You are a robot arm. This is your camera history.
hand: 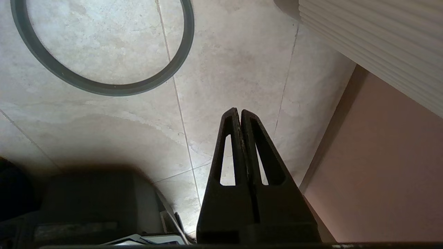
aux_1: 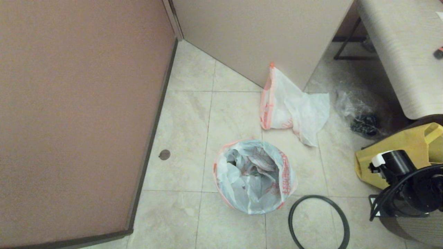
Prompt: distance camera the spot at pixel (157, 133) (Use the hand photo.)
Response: I'd estimate 55.5 cm.

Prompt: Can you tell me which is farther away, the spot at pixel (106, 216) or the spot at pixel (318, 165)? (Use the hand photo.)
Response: That would be the spot at pixel (318, 165).

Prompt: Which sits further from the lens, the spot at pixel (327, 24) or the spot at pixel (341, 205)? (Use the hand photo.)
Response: I think the spot at pixel (341, 205).

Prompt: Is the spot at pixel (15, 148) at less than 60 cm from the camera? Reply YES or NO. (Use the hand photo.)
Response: YES

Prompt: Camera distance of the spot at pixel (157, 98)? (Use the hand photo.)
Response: It's roughly 48.8 cm from the lens.

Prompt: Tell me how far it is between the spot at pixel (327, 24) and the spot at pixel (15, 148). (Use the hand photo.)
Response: Somewhere around 60.4 cm.

